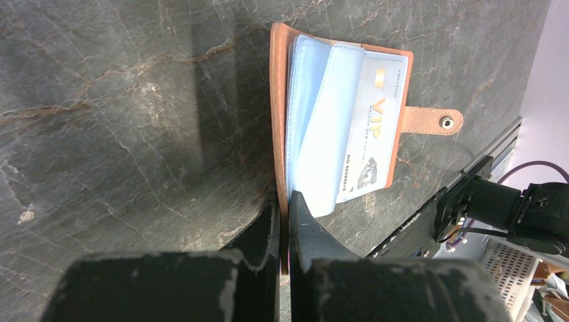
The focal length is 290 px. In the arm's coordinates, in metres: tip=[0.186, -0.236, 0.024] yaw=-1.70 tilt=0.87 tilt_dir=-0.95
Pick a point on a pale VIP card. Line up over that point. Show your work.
Pale VIP card: pixel (384, 67)
Spot straight below the gripper: (263, 186)
Error right in the image: about 0.090 m
Error up in the image: about 0.063 m
Image right, in the arm's axes = (cos(yaw), sin(yaw)) = (cos(-1.70), sin(-1.70)) = (-0.129, -0.992)
Image up, in the arm's axes = (-sin(yaw), cos(yaw)) = (0.992, -0.129)
Move = error right * image right + error up * image up = 0.090 * (-0.129, -0.992) + 0.063 * (0.992, -0.129) = (0.051, -0.097) m
Target = tip + move = (0.186, -0.236) + (0.051, -0.097) = (0.237, -0.333) m
Length of the move = sqrt(0.051^2 + (-0.097)^2) = 0.110 m
Already lined up (within 0.02 m)? 0.110 >= 0.02, so no
